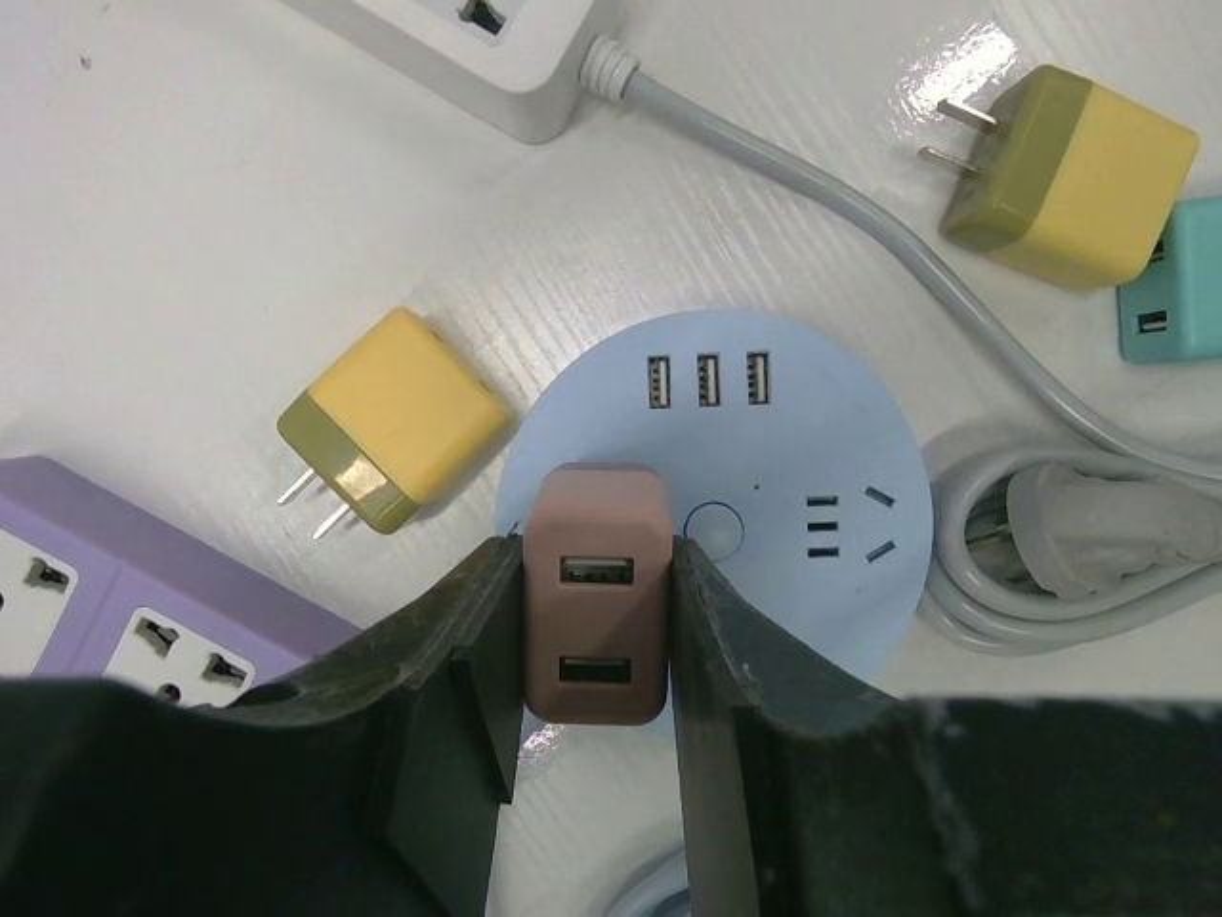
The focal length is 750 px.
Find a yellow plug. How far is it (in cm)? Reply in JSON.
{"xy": [401, 415], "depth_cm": 18.2}
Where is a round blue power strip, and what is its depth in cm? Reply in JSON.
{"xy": [783, 449], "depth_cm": 17.9}
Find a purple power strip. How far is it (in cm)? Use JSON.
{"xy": [128, 558], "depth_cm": 18.4}
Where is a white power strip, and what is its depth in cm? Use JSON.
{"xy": [503, 58], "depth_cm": 17.2}
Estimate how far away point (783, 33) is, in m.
0.200
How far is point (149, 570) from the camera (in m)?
0.184
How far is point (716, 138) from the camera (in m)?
0.197
